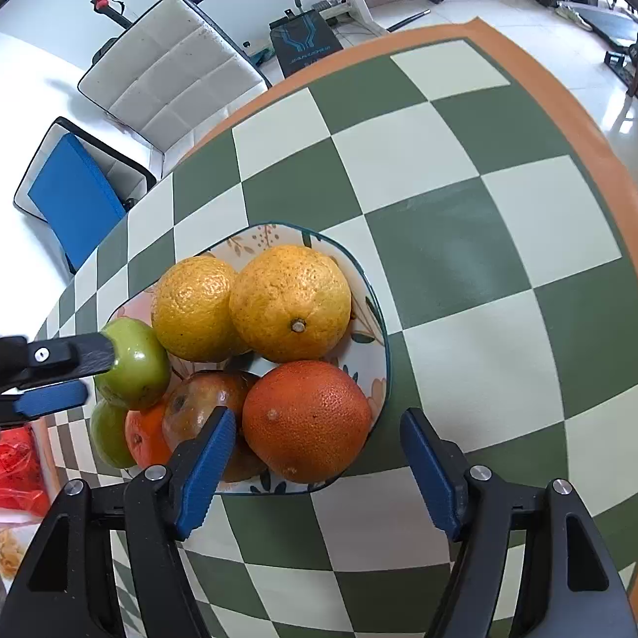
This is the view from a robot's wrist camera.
If a person carried the orange near (x=145, y=439) to the brownish fruit near (x=306, y=417), would they be moving it farther from the camera or closer to the camera? -> Closer
To get to the orange near (x=145, y=439), must the brownish fruit near (x=306, y=417) move right or left in the picture? -> Left
Would a person carrying the orange near (x=145, y=439) over to the oval patterned plate near (x=360, y=353) have to move it toward the right or the left side of the photo? -> Right
Is the brownish fruit near (x=306, y=417) wider than 90 mm across? Return a boolean. -> False
